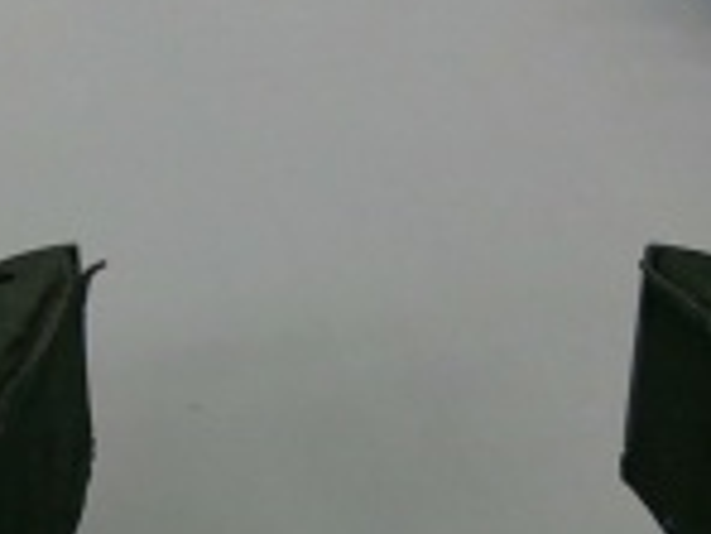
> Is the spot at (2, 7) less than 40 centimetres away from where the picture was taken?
Yes
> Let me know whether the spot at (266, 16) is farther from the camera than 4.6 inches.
Yes
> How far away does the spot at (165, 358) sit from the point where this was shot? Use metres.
I'd say 0.191 metres.
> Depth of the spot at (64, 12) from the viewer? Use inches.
Looks like 10.3 inches.
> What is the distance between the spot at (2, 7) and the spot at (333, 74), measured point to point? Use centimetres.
About 8.7 centimetres.
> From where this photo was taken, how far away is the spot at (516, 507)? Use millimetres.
Looks like 178 millimetres.
